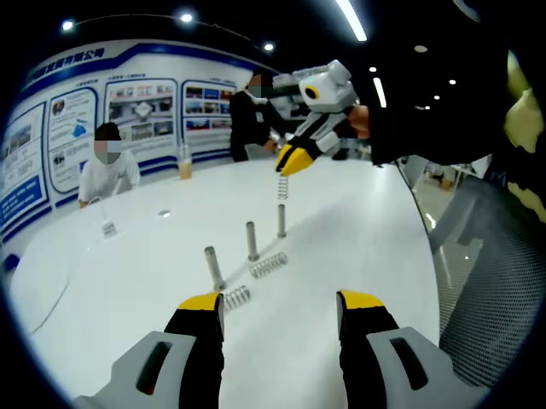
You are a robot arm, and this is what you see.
Which is nearer to the camera, would you say: the spot at pixel x=233, y=342 or the spot at pixel x=413, y=242?
Answer: spot at pixel x=233, y=342
What's the z-distance of the pins near x=252, y=241 from the camera? (Unit: mm) Number only.
Answer: 244
What's the distance to the spot at pixel x=205, y=285 from the camera position? (Unit: mm) Number only.
Answer: 203
